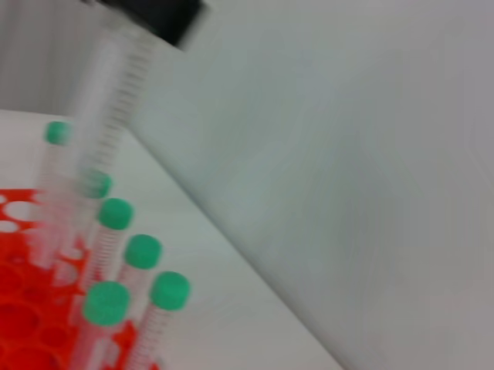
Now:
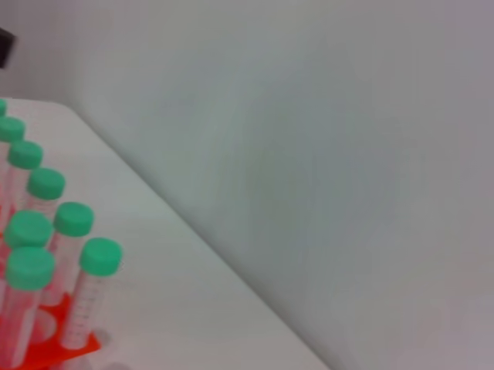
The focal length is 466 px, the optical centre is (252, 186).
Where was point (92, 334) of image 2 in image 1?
[155, 364]
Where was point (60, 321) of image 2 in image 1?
[125, 350]
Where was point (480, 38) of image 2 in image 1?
out of view
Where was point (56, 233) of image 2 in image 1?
[125, 264]
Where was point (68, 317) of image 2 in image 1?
[134, 348]
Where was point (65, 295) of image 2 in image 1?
[129, 324]
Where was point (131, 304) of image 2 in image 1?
[184, 328]
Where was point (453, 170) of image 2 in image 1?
out of view
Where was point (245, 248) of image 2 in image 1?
[293, 274]
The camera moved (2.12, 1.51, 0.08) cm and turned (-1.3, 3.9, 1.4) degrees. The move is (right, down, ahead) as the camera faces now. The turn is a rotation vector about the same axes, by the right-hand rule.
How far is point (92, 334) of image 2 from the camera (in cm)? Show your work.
Same point in image 1: (155, 364)
Lens distortion: small
Without the rotation = (155, 364) rotated by (1.3, -3.9, -1.4) degrees = (127, 357)
Disparity in x = 127 - 92 = 35 px
Pixels from centre = 127 - 252 = -125 px
Depth = (focal length × move right - pixels from centre × move ahead) / disparity = (466 × 2.12 - (-125) × 0.08) / 35 = (987.92 - (-10)) / 35 = 997.92 / 35 = 28.5 cm
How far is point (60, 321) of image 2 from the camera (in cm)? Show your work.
Same point in image 1: (125, 350)
Lens distortion: small
Without the rotation = (125, 350) rotated by (1.3, -3.9, -1.4) degrees = (95, 345)
Disparity in x = 95 - 60 = 35 px
Pixels from centre = 95 - 252 = -157 px
Depth = (focal length × move right - pixels from centre × move ahead) / disparity = (466 × 2.12 - (-157) × 0.08) / 35 = (987.92 - (-12.56)) / 35 = 1000.48 / 35 = 28.6 cm
